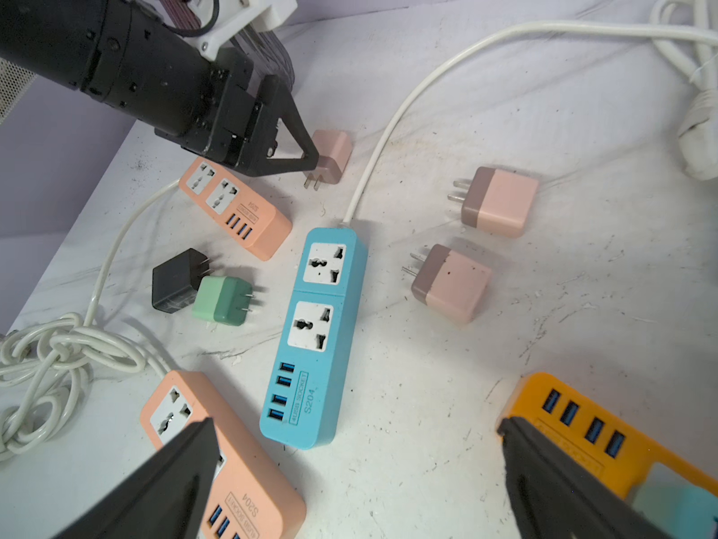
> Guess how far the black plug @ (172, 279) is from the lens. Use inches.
12.2 in.
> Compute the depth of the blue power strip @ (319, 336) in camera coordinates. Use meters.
0.234 m.
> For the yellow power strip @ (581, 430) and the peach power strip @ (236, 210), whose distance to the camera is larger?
The peach power strip.
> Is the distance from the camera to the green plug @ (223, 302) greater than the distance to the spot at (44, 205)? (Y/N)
N.
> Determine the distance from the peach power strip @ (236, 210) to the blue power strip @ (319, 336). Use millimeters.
163 mm.
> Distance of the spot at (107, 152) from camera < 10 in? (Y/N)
N.
